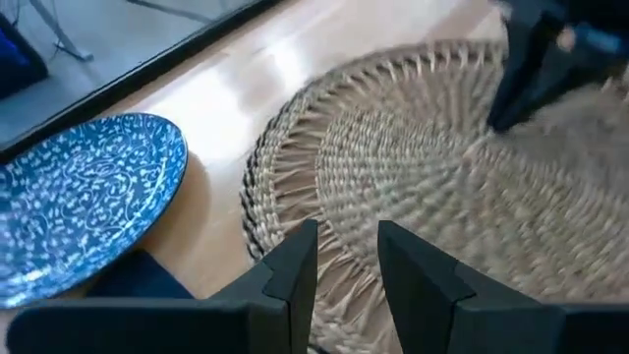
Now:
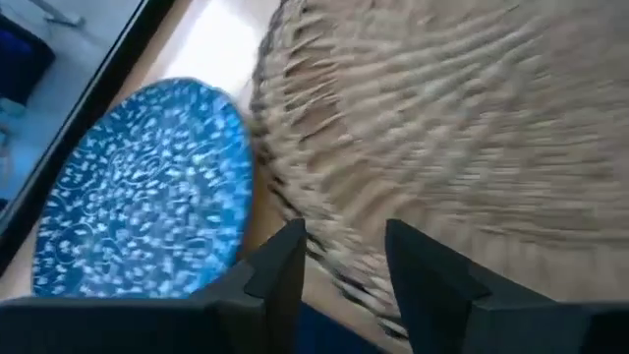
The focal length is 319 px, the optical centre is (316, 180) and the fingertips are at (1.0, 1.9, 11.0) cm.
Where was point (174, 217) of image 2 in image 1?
[105, 208]
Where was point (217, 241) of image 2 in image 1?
[132, 229]
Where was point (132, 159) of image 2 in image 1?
[90, 161]
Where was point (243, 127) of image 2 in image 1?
[184, 157]
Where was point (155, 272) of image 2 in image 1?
[69, 245]
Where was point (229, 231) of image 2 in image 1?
[144, 223]
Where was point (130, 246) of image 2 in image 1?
[57, 222]
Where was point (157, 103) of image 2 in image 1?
[129, 127]
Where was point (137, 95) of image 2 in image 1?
[116, 117]
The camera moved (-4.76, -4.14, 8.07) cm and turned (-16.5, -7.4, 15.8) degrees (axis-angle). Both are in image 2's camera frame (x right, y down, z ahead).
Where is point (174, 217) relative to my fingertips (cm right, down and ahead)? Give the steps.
Same point in image 1: (105, 208)
Lens distortion: small
Without the rotation = (105, 208) rotated by (16.5, 7.4, -15.8) degrees = (163, 165)
Shift in y = 165 - 217 = -52 px
Pixels from centre = 165 - 180 = -15 px
Depth = (focal length · move down - pixels from centre · move ahead) / shift = (319 · (-4.14) - (-15) · 8.07) / (-52) = (-1320.66 - (-121.05)) / (-52) = -1199.61 / (-52) = 23.1 cm
Right of the camera = (x - centre x) · depth / focal length = (174 - 316) · 23.1 / 319 = -10.3 cm
Down from the camera = (y - centre y) · depth / focal length = (217 - 180) · 23.1 / 319 = 2.7 cm
Offset = (right, down, depth) - fingertips = (-10.3, 2.7, 23.1) - (1.0, 1.9, 11.0) = (-11.3, 0.8, 12.1) cm
Would the fingertips close on that exact spot? no
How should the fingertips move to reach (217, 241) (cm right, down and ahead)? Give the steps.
Same point in image 1: (132, 229)
Lens distortion: small
Without the rotation = (132, 229) rotated by (16.5, 7.4, -15.8) degrees = (193, 177)
Shift in y = 177 - 241 = -64 px
Pixels from centre = 177 - 180 = -3 px
Depth = (focal length · move down - pixels from centre · move ahead) / shift = (319 · (-4.14) - (-3) · 8.07) / (-64) = (-1320.66 - (-24.21)) / (-64) = -1296.45 / (-64) = 20.3 cm
Right of the camera = (x - centre x) · depth / focal length = (217 - 316) · 20.3 / 319 = -6.3 cm
Down from the camera = (y - centre y) · depth / focal length = (241 - 180) · 20.3 / 319 = 3.9 cm
Offset = (right, down, depth) - fingertips = (-6.3, 3.9, 20.3) - (1.0, 1.9, 11.0) = (-7.3, 2.0, 9.3) cm
Would the fingertips close on that exact spot? no
